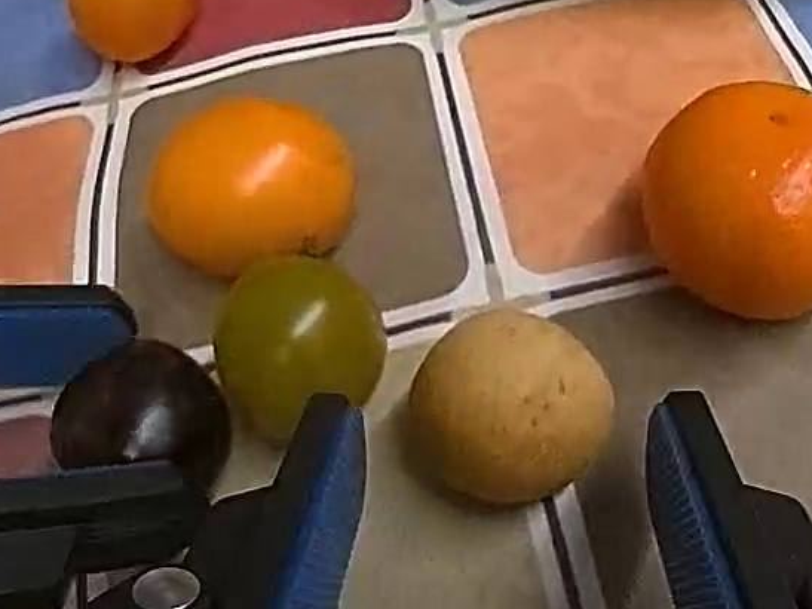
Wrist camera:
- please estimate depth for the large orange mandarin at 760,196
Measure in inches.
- It's 5.2in away.
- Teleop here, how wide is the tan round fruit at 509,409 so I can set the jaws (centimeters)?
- The tan round fruit at 509,409: about 2.8cm.
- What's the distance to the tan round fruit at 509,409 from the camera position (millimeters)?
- Close to 121mm.
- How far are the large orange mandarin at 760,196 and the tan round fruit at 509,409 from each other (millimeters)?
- I get 48mm.
